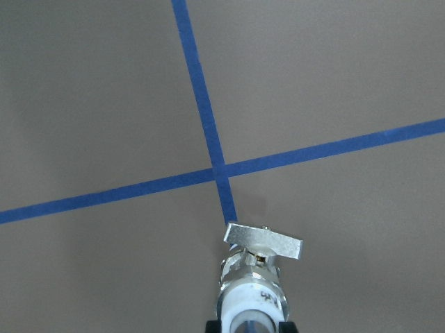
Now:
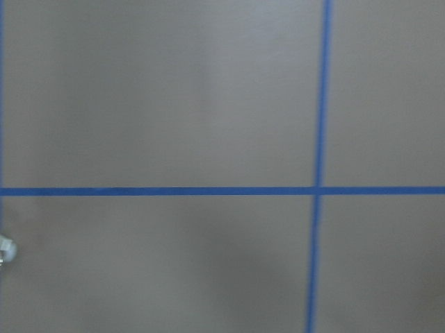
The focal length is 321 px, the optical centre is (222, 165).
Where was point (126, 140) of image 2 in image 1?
[415, 40]
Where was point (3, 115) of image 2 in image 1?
[203, 46]
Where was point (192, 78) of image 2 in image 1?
out of view
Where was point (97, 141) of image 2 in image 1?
[366, 53]
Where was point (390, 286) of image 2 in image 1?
out of view
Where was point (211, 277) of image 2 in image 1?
out of view
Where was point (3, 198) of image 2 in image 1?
[229, 180]
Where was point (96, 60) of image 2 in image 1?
out of view
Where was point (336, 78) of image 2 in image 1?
out of view
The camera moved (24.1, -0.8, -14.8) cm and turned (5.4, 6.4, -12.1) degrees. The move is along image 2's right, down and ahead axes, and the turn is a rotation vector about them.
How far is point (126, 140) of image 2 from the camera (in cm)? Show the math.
Match in image 1: (415, 40)
Lens distortion: small
Corrected for the turn = (415, 40) rotated by (-5.4, -6.4, 12.1) degrees = (382, 115)
Shift in x = 382 − 126 = 256 px
Pixels from centre = 382 − 222 = 160 px
Depth = (focal length × move right − pixels from centre × move ahead) ÷ shift = (321 × 24.1 − 160 × (-14.8)) ÷ 256 = (7736.1 − (-2368)) ÷ 256 = 10104.1 ÷ 256 = 39.5 cm
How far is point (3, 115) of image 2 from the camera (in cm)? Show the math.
Match in image 1: (203, 46)
Lens distortion: small
Corrected for the turn = (203, 46) rotated by (-5.4, -6.4, 12.1) degrees = (190, 73)
Shift in x = 190 − 3 = 187 px
Pixels from centre = 190 − 222 = -32 px
Depth = (focal length × move right − pixels from centre × move ahead) ÷ shift = (321 × 24.1 − (-32) × (-14.8)) ÷ 187 = (7736.1 − 473.6) ÷ 187 = 7262.5 ÷ 187 = 38.8 cm
